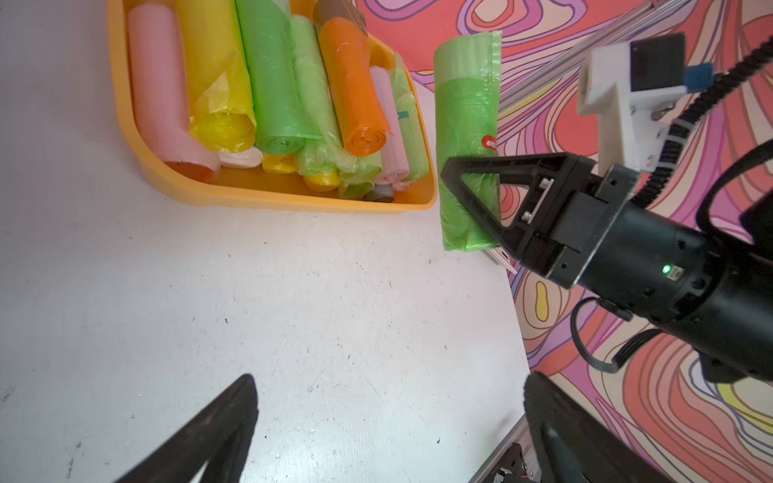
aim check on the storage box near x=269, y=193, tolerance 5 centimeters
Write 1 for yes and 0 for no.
0
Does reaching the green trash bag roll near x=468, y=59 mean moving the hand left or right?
right
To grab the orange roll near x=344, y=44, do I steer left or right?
left
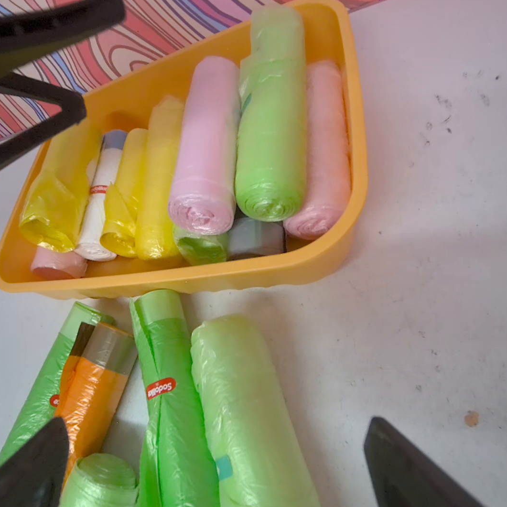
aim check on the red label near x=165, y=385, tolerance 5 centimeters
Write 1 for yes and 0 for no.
0
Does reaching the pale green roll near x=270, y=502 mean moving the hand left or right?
right
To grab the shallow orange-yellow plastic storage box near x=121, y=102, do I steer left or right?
left
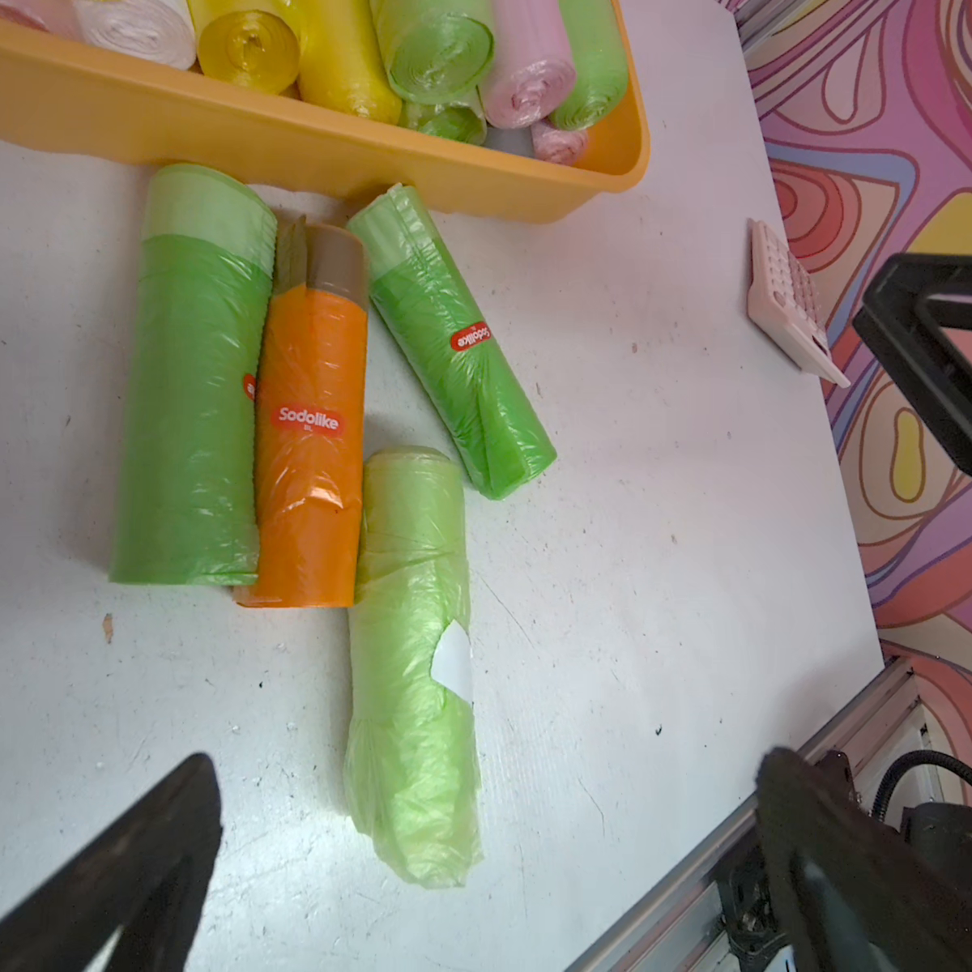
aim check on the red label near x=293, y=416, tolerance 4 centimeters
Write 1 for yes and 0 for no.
0
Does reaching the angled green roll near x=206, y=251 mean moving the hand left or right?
left
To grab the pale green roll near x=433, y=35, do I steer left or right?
left
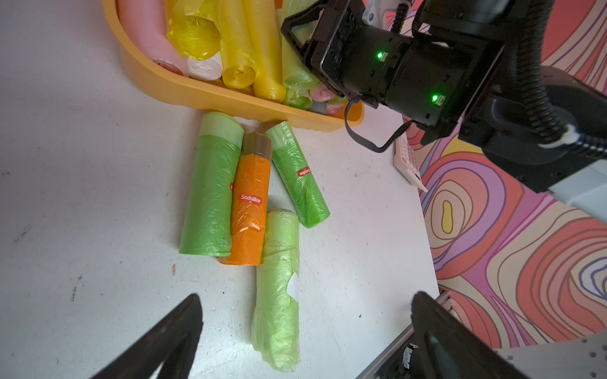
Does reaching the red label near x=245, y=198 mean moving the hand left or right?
left
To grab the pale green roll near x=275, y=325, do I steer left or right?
left
